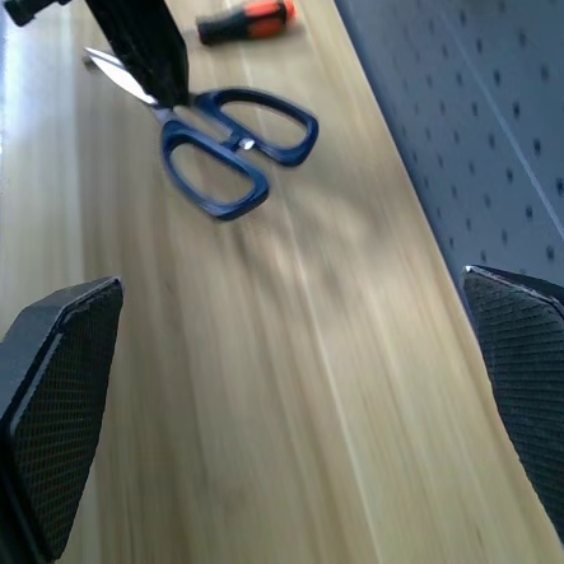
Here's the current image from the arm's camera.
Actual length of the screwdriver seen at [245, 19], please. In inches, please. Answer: 3.3 in
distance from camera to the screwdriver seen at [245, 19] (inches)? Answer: 16.3 in
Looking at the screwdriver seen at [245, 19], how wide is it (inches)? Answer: 1.3 in
